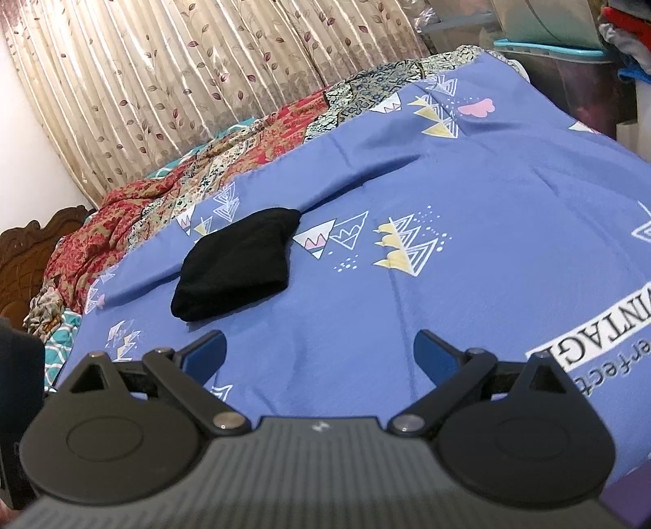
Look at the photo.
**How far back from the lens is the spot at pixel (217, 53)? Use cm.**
107.4

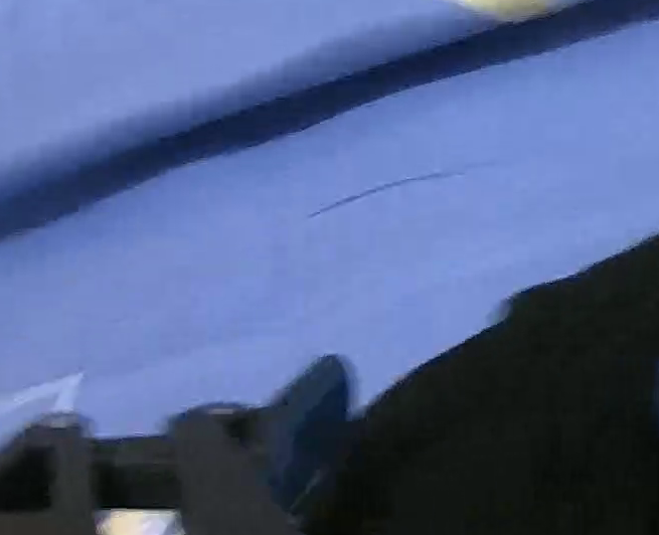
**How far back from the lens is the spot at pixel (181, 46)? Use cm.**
32.6

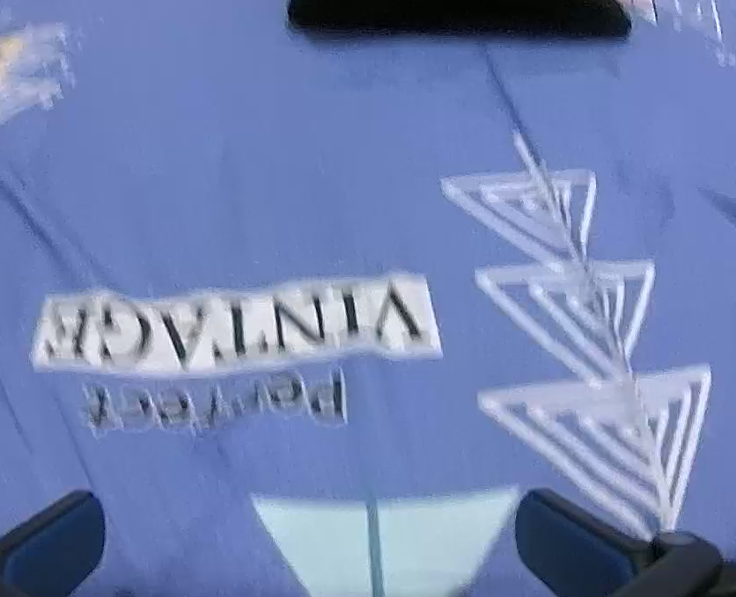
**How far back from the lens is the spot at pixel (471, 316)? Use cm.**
25.2

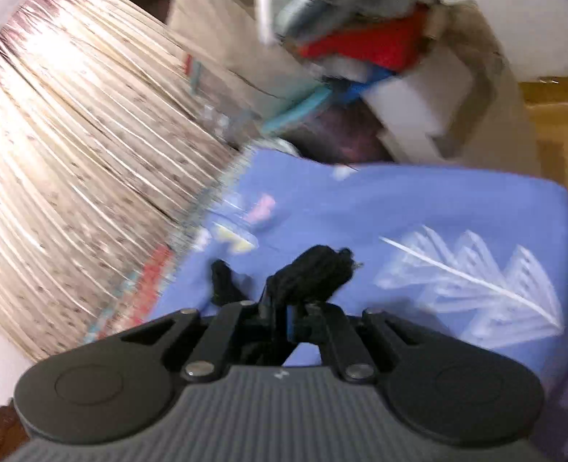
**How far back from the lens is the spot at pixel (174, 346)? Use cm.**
6.4

